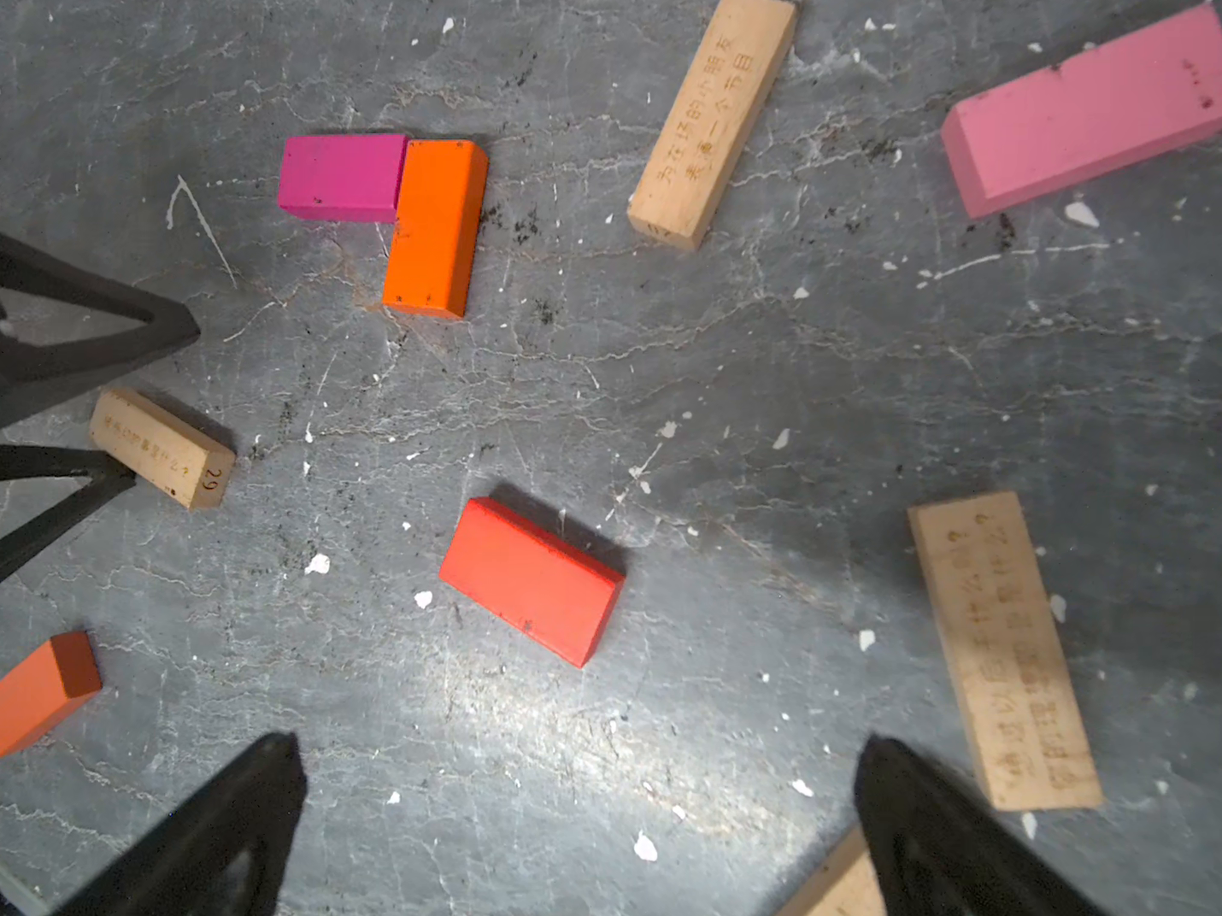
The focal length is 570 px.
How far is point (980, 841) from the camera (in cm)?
7.1
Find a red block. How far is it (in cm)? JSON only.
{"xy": [531, 578], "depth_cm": 19.5}
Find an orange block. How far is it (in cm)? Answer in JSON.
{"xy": [436, 227], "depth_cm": 21.6}
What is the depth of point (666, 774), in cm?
19.2
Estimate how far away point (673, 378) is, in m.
0.200
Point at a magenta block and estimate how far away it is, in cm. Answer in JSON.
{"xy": [342, 176], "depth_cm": 23.1}
